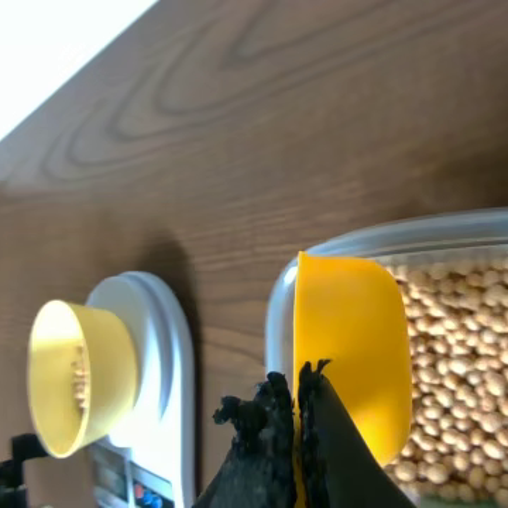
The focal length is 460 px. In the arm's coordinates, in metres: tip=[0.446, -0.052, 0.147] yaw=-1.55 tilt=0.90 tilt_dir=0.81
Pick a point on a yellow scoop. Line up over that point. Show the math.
Yellow scoop: at (349, 308)
Going straight down, the gripper lands at: (477, 376)
Gap right in the picture: about 0.000 m
Gap up in the picture: about 0.024 m
Picture right, in the arm's axes = (cos(yaw), sin(yaw)) = (cos(-1.55), sin(-1.55)) = (0.021, -1.000)
Picture up, in the arm's axes = (-sin(yaw), cos(yaw)) = (1.000, 0.021)
Move = gap right * picture right + gap up * picture up = 0.000 * (0.021, -1.000) + 0.024 * (1.000, 0.021) = (0.024, 0.001) m
New position = tip + move = (0.446, -0.052) + (0.024, 0.001) = (0.470, -0.051) m
Length of the move = sqrt(0.024^2 + 0.001^2) = 0.024 m
Lined up before the move (within 0.02 m)? 0.024 >= 0.02, so no
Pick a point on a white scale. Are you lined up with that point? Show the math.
White scale: at (151, 438)
Going straight down, the gripper lands at: (477, 376)
Gap right in the picture: about -0.272 m
Gap up in the picture: about -0.073 m
Picture right, in the arm's axes = (cos(yaw), sin(yaw)) = (cos(-1.55), sin(-1.55)) = (0.021, -1.000)
Picture up, in the arm's axes = (-sin(yaw), cos(yaw)) = (1.000, 0.021)
Move = gap right * picture right + gap up * picture up = -0.272 * (0.021, -1.000) + (-0.073) * (1.000, 0.021) = (-0.079, 0.270) m
New position = tip + move = (0.446, -0.052) + (-0.079, 0.270) = (0.367, 0.218) m
Length of the move = sqrt((-0.079)^2 + 0.270^2) = 0.281 m
Lined up (within 0.02 m)? 0.281 >= 0.02, so no
